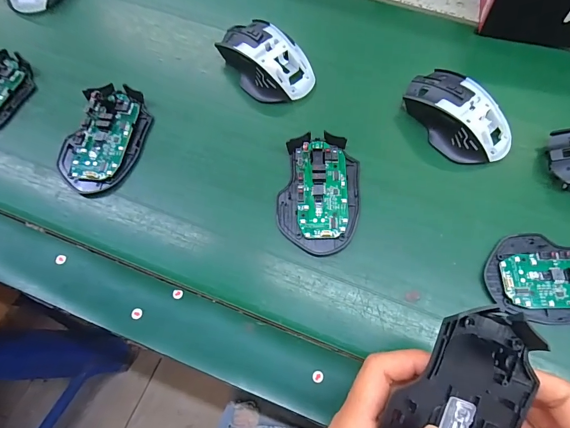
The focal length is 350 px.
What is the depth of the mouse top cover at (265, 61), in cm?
37.0
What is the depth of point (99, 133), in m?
0.33
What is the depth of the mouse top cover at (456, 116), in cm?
34.6
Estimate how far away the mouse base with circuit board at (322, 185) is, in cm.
32.0
